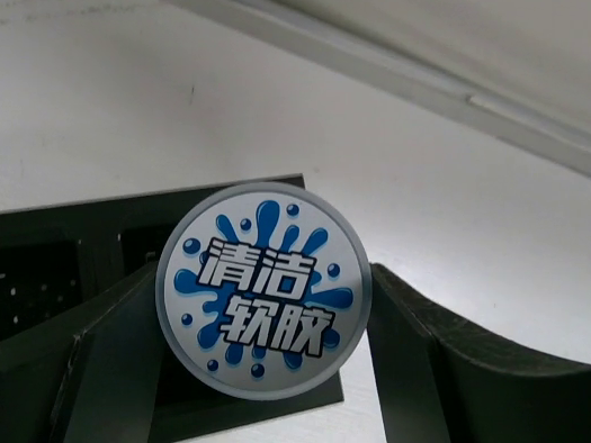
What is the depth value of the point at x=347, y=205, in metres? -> 0.352
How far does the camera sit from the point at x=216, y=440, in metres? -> 0.300
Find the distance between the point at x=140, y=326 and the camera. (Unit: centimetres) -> 11.3
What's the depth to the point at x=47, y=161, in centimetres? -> 30.9
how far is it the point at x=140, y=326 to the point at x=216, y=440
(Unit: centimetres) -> 22.5
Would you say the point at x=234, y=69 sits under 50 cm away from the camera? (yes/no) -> Yes
